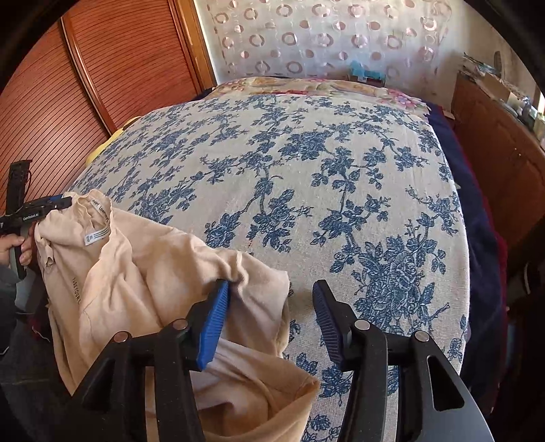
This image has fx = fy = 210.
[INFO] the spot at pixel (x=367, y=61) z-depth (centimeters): 126.4
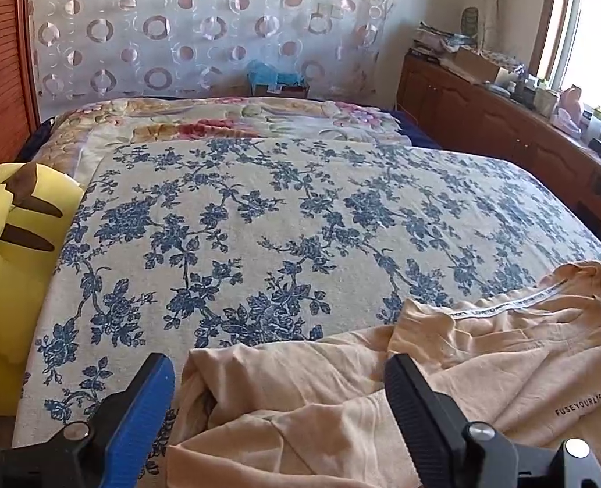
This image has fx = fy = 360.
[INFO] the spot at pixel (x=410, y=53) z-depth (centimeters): 207.2
